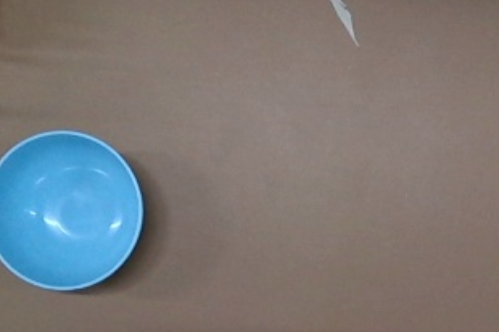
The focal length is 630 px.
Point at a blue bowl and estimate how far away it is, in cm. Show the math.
Position in the image: (63, 208)
Endpoints: (5, 153), (120, 269)
Span in the image = √((120 - 5)² + (269 - 153)²) = 163 px
Real span ≈ 13.5 cm
Distance = focal length · real span / span in the image = 630 · 13.5 / 163 = 52.2 cm
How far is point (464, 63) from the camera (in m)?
0.580
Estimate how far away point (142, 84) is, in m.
0.573
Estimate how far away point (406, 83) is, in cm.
57.8
